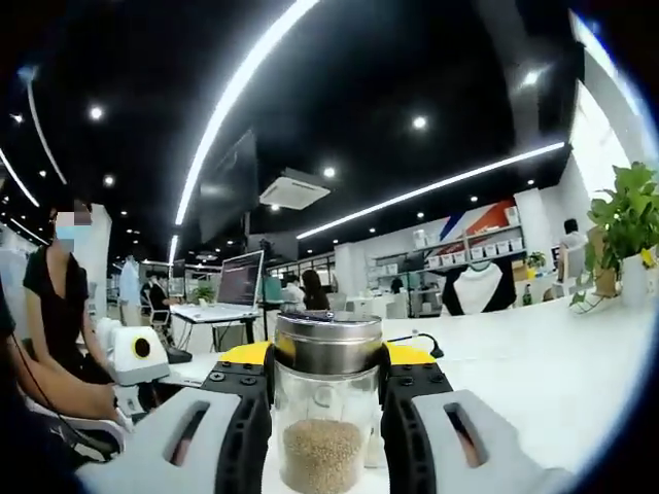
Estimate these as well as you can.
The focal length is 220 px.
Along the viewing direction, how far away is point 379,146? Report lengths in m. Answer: 2.931 m
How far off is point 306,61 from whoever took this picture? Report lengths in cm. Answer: 151.7 cm
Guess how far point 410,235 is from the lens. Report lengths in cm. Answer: 558.6 cm
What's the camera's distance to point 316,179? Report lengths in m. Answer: 3.351 m
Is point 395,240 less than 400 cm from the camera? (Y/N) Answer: N
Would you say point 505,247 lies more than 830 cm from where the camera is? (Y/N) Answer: N
